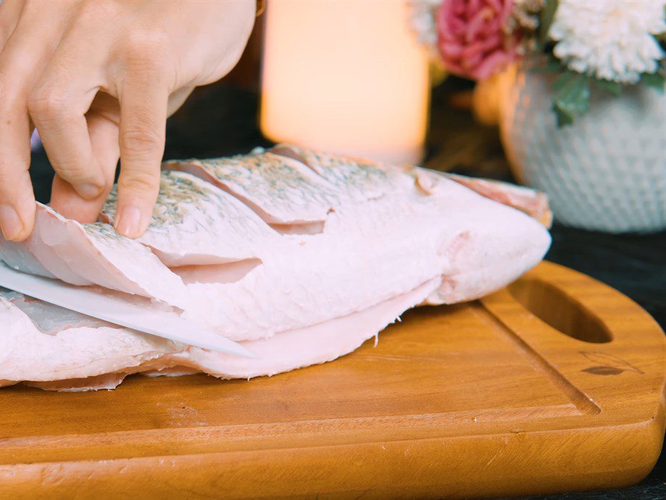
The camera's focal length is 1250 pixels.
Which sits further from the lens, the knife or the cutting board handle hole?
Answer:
cutting board handle hole
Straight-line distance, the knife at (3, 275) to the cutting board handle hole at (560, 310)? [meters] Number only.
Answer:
0.255
